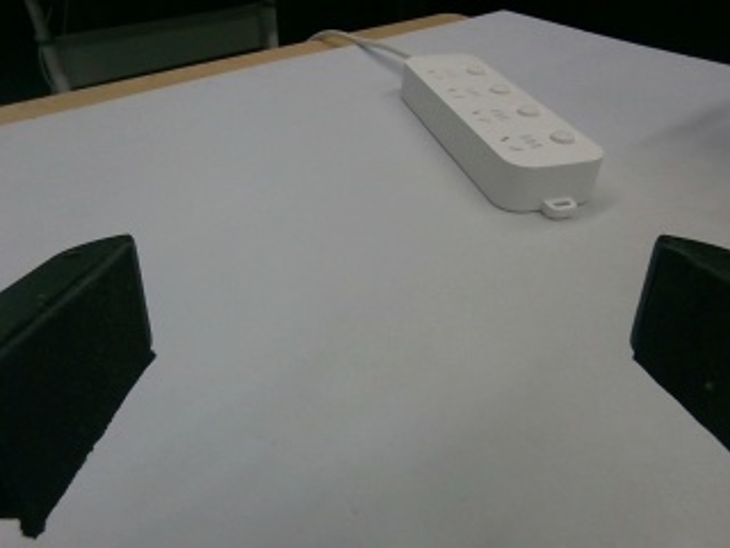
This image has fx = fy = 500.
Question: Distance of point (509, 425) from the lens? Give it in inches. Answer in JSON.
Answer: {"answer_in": 7.6}

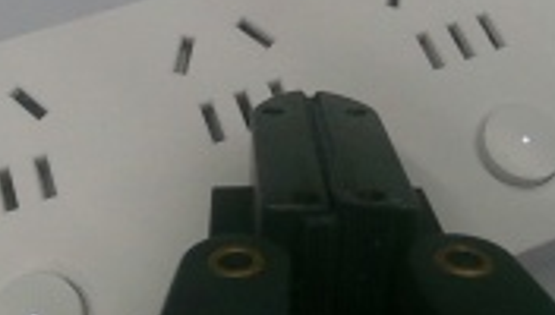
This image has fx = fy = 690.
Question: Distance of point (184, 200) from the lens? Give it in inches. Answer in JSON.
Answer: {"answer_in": 4.4}

